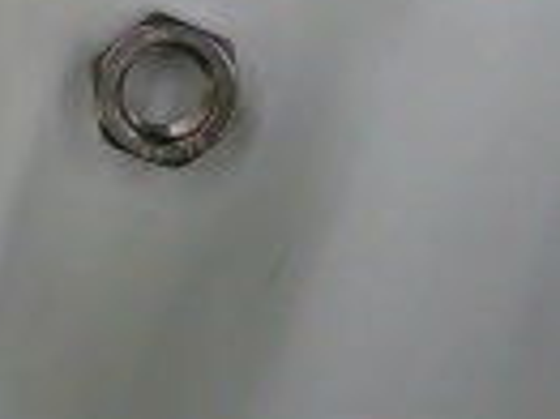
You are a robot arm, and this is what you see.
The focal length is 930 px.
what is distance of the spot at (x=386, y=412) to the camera 16.8 cm.
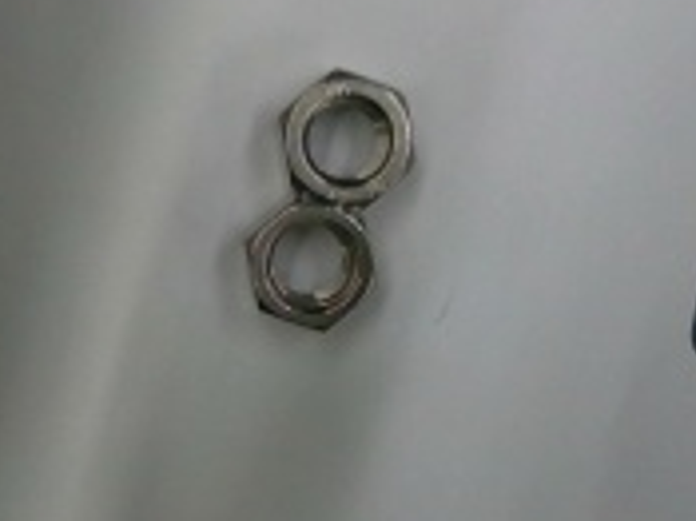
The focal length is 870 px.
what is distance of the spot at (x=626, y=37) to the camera 16.0 cm.
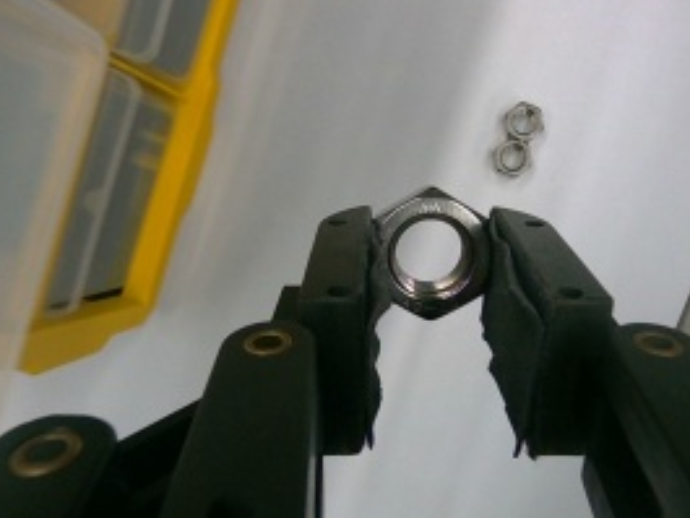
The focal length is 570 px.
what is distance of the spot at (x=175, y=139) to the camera 33.8 cm.
